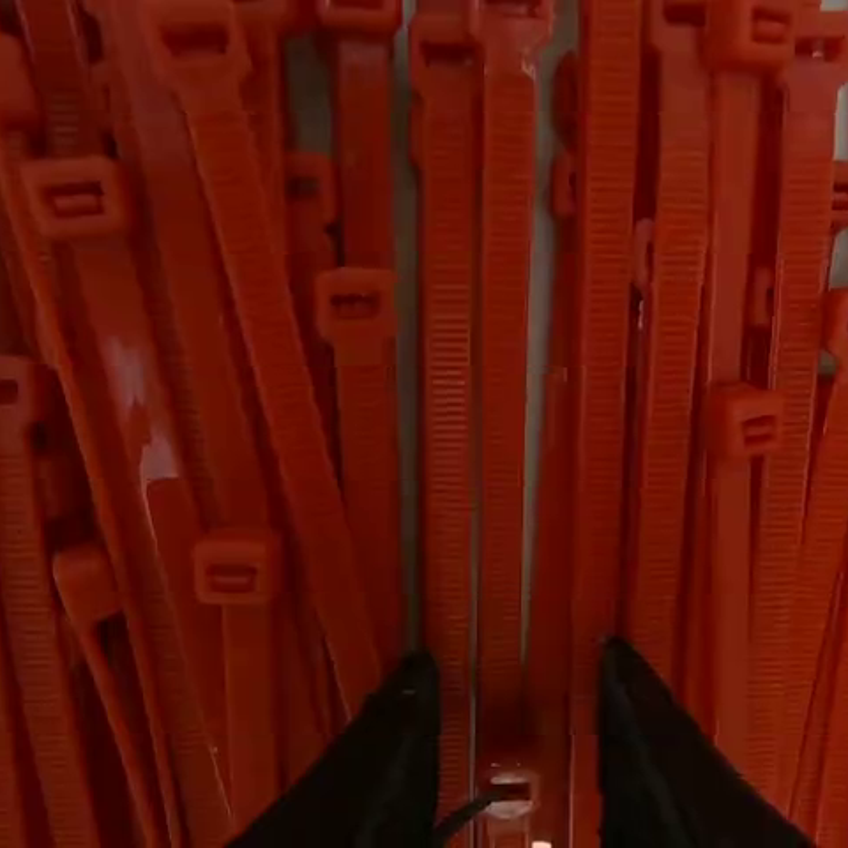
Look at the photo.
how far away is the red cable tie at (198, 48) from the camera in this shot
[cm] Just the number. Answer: 7.3
